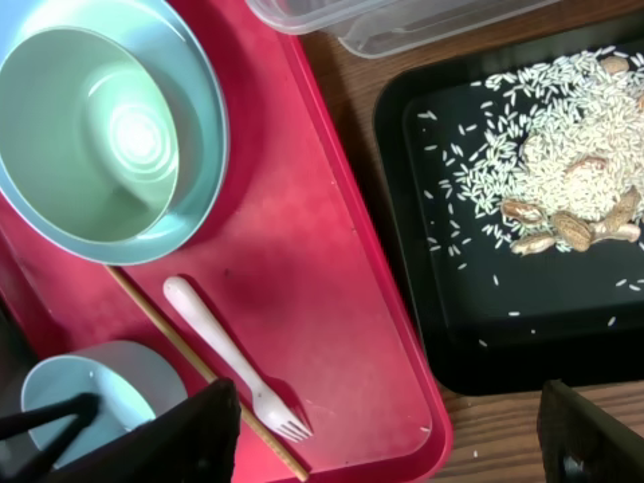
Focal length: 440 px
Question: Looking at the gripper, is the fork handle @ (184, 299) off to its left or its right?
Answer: left

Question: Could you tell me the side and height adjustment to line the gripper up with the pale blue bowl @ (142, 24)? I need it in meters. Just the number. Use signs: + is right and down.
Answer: [-0.146, -0.081]

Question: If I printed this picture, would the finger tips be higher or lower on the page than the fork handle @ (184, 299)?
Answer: lower

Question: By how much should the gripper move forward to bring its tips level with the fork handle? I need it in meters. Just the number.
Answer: 0.192

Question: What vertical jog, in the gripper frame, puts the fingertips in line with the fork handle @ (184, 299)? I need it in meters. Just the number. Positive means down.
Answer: 0.096

